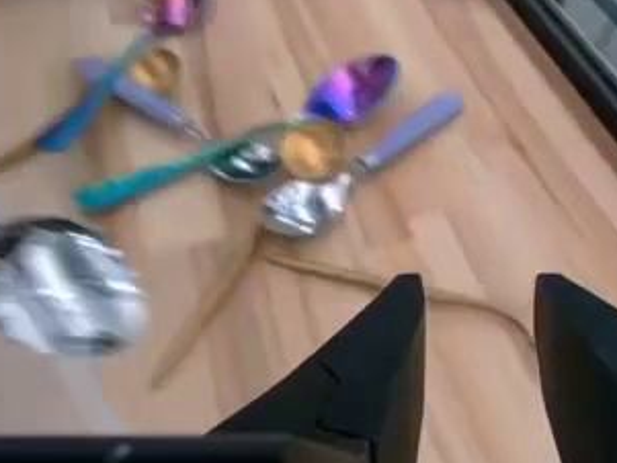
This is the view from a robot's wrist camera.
Let me know the depth of point (134, 156). I need it in cm. Round it.

approx. 41 cm

whats closer to the camera point (222, 138) or point (449, 349)

point (449, 349)

Measure how far point (52, 29) and point (347, 185) are from each other. I need it in cm. Round it.

approx. 25 cm

Could you check if point (52, 29) is closer to the camera than 110 cm?

yes

Along the viewing direction, how far away is point (33, 429) in cm? Round it.

approx. 32 cm

Need depth of point (462, 316) from the camera. I need it in cm. Round it.

approx. 34 cm

